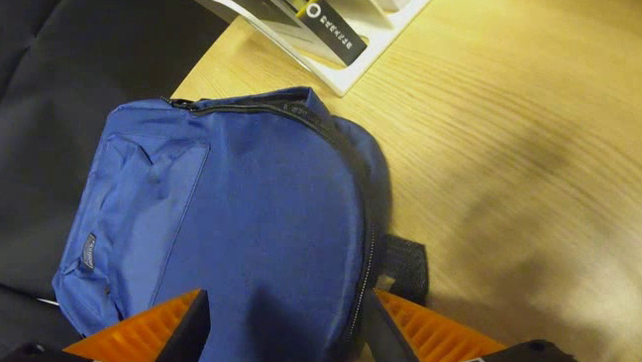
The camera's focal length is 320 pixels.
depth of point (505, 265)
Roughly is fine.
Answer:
155 millimeters
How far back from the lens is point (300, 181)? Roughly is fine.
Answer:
198 millimeters
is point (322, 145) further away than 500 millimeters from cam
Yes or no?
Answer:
no
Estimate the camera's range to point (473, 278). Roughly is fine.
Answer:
164 millimeters
